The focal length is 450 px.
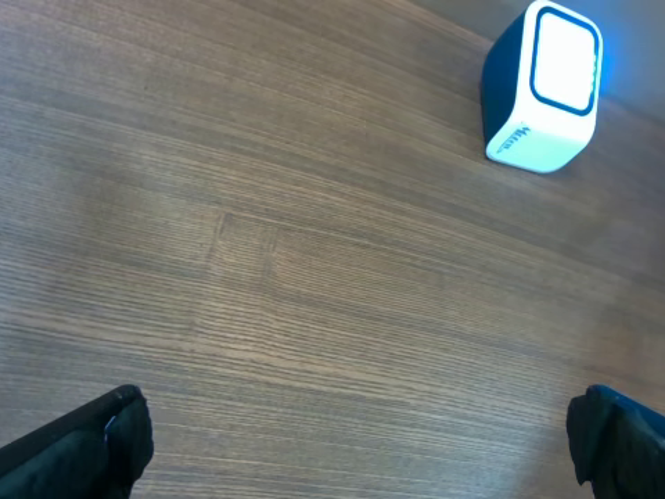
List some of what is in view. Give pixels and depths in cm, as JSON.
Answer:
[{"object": "table", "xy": [270, 208], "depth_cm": 32.2}]

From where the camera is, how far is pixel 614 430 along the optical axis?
3.15 inches

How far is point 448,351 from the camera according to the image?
32.8cm

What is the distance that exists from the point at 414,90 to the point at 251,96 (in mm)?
153

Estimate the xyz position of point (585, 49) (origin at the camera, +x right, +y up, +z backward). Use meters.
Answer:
(0.225, 0.179, -0.381)

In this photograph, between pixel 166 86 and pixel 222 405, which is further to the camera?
pixel 166 86

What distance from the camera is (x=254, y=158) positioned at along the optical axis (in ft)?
1.089

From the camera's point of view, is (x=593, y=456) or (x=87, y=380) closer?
(x=593, y=456)

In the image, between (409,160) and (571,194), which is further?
(571,194)

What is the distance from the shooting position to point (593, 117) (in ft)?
1.250

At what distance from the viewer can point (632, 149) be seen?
19.47 inches

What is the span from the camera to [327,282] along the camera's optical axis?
0.316m

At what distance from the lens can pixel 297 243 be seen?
1.047 feet

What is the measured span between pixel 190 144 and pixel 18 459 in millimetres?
278

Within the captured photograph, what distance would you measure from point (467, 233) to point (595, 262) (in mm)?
145

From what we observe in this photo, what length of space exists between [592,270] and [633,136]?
216mm

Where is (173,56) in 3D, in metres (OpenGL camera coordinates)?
(-0.116, 0.143, -0.340)

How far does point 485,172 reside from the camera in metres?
0.403
